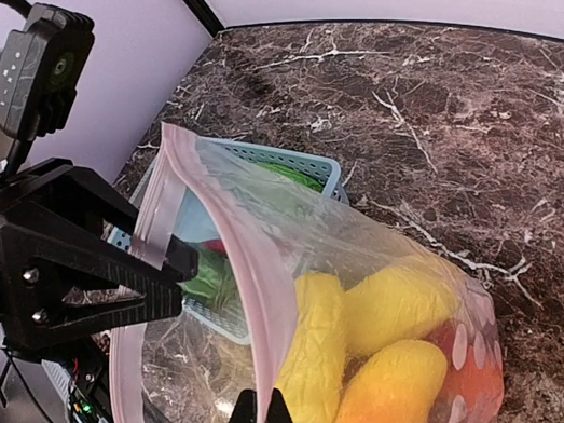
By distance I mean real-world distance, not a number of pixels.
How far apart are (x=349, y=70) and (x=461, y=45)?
183mm

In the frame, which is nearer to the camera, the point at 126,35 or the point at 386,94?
the point at 386,94

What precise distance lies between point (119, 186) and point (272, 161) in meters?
0.404

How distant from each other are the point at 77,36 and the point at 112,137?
2.197 ft

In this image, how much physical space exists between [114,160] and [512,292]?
0.757 meters

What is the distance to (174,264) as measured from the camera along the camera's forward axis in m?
0.164

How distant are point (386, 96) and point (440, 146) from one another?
11.9 cm

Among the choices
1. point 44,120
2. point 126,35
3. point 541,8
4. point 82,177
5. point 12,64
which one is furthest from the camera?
point 126,35

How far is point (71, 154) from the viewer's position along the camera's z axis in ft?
2.147

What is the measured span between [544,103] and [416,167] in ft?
0.663

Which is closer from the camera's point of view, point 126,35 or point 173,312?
point 173,312

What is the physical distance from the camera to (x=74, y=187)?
6.48 inches

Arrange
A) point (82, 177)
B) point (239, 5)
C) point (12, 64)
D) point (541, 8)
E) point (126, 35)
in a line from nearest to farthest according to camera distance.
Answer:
point (12, 64)
point (82, 177)
point (541, 8)
point (126, 35)
point (239, 5)

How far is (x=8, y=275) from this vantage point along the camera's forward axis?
0.115 m

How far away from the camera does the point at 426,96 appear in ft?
1.534

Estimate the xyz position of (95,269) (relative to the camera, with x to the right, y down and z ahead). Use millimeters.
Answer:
(-70, 22, 126)

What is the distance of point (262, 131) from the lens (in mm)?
574

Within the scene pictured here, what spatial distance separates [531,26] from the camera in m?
0.437

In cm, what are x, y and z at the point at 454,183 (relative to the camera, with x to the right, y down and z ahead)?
(20.1, -3.2, 39.7)

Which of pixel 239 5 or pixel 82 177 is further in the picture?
pixel 239 5

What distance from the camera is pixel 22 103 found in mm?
112

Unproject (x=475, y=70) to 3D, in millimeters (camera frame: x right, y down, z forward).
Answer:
(276, -199, 451)

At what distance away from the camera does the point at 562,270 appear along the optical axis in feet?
0.984
